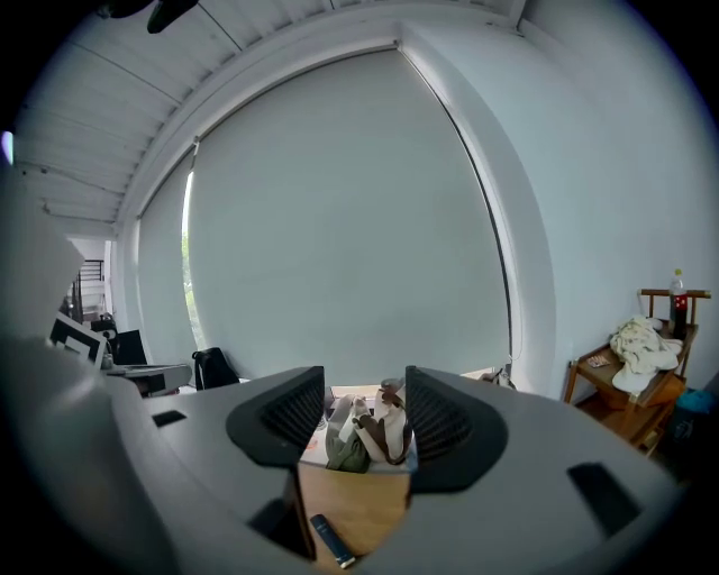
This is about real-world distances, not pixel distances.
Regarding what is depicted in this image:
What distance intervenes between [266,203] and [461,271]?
0.883 m

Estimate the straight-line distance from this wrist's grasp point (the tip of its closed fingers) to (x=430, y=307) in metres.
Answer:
0.538

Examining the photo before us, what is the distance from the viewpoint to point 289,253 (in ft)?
2.235

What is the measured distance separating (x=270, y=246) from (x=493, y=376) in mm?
1023

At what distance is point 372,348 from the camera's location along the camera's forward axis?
63.0 centimetres

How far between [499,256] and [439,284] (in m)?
0.261

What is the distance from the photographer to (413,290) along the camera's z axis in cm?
59.2

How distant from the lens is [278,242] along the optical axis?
0.690 m

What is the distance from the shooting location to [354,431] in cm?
48.3

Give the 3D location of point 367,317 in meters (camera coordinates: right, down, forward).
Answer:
(0.020, 0.112, 0.628)

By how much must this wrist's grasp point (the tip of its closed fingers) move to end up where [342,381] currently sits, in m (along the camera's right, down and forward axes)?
(-0.080, 0.346, 0.560)

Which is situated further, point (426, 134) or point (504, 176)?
point (426, 134)

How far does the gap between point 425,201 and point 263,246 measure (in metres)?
0.713

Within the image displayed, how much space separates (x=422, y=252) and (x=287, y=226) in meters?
0.568

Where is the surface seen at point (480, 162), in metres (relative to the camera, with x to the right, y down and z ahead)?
(0.465, -0.496, 0.503)

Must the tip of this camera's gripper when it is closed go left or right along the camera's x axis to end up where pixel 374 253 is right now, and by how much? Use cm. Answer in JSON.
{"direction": "right", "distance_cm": 5.1}

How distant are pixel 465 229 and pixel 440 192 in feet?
0.548

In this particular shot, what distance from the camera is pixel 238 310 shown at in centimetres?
76.5

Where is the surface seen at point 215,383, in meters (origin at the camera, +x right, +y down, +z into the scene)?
(-0.787, 0.515, 0.665)

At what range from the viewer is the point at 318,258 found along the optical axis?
656mm

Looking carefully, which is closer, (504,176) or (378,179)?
(504,176)

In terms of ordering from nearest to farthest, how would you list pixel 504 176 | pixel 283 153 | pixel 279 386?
pixel 279 386 → pixel 504 176 → pixel 283 153

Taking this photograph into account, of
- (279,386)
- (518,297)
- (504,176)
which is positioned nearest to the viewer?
(279,386)

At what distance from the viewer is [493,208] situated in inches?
20.53

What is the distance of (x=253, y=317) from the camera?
74.5cm

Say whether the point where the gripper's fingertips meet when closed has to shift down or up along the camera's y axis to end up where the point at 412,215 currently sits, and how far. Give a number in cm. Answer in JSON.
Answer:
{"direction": "up", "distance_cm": 31.7}
